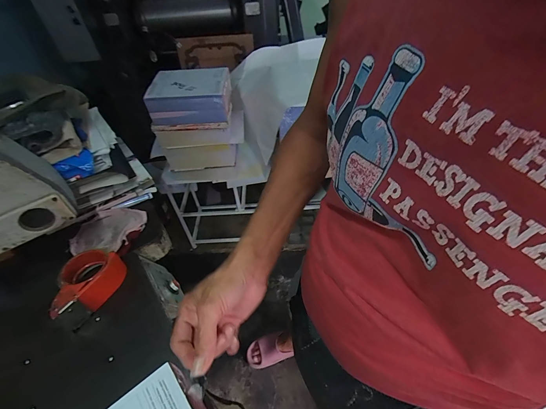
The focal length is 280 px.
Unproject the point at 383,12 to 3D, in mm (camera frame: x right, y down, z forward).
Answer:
(77, -135, 197)

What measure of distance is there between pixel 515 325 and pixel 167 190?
1.87 meters

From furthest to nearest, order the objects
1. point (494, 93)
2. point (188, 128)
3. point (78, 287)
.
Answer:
point (188, 128) > point (78, 287) > point (494, 93)

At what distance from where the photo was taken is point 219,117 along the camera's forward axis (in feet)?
3.50

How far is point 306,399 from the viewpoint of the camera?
1.17 metres

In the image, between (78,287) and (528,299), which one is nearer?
(528,299)

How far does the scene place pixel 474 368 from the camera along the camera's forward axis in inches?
8.47

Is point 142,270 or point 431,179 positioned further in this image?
point 142,270

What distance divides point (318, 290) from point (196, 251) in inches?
57.93

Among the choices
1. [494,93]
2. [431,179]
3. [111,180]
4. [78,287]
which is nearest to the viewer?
[494,93]

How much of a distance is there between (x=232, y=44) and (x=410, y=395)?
1.68 meters

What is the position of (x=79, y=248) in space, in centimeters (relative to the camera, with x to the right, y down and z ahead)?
(-42.9, 9.8, 62.2)

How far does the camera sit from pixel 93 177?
2.101 feet

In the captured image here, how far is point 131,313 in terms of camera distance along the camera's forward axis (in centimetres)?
52.3

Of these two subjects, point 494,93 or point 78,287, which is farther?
point 78,287

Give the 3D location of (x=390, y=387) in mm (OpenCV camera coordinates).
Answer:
(130, 204, 312)

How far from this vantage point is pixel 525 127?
0.13 metres

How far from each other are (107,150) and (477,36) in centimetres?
71.9

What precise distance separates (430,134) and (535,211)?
2.62 inches

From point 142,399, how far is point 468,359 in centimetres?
34.7

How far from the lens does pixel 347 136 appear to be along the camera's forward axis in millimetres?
240

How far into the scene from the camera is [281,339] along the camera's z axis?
1235 mm

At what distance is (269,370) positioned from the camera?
1.22m
